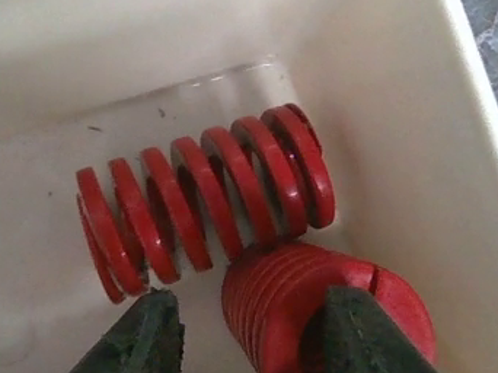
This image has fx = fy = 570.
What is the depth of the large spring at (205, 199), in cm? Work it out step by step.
Actual size ≈ 5.1 cm
Endpoints: (88, 239), (323, 161)
Size in the image = √((323 - 88)² + (239 - 161)²) = 248 px
Depth = focal length × actual size / size in the image = 570 × 5.1 / 248 = 11.7 cm
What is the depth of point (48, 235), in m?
0.137
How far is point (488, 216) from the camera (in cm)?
8.9
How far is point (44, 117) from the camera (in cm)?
13.4
